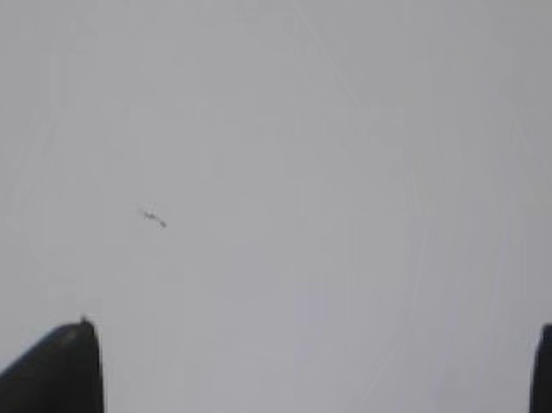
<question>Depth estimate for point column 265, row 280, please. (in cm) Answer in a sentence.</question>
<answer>The distance between the lens and point column 265, row 280 is 36.8cm.</answer>
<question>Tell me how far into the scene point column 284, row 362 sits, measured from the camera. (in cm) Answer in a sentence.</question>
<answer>Measured from the camera, point column 284, row 362 is 34.6cm away.</answer>
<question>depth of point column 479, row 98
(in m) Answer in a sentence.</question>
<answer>Point column 479, row 98 is at a depth of 0.416m.</answer>
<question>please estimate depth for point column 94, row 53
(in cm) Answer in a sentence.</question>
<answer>The z-distance from the camera to point column 94, row 53 is 45.4cm.</answer>
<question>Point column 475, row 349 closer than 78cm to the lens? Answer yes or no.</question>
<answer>yes</answer>
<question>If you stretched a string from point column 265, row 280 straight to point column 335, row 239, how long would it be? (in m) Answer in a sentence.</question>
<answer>The vector from point column 265, row 280 to point column 335, row 239 has a length of 0.037m.</answer>
